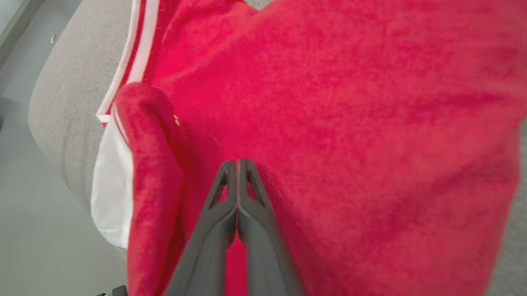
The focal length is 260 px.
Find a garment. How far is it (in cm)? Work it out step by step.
Pixel: (346, 106)
Edge pixels: (116, 134), (519, 136)
Size in the image = √((519 - 116)² + (136 - 134)²) = 403 px
Real size ≈ 14.9 cm
Distance from the camera = focal length · real size / size in the image = 260 · 14.9 / 403 = 9.6 cm
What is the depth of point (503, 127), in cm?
8.2
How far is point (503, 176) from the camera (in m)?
0.08
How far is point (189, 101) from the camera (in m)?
0.14
